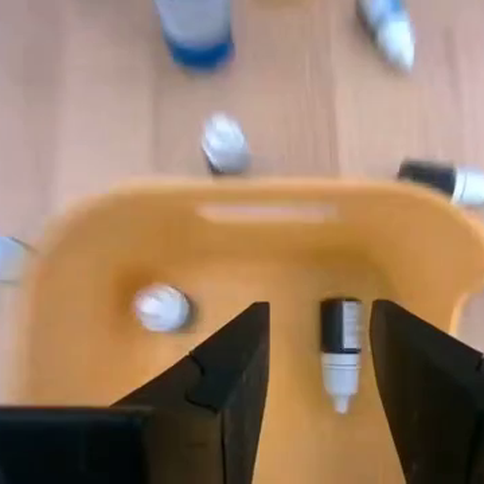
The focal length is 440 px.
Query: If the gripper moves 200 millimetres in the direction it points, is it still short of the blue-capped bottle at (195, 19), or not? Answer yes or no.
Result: no
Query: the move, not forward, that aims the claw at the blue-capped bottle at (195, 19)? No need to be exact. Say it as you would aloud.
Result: left by fifty-one millimetres / up by eighty-five millimetres
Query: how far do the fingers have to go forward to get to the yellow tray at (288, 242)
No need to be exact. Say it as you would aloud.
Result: ninety millimetres
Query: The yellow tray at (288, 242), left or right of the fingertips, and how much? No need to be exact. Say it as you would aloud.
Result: left by nine millimetres
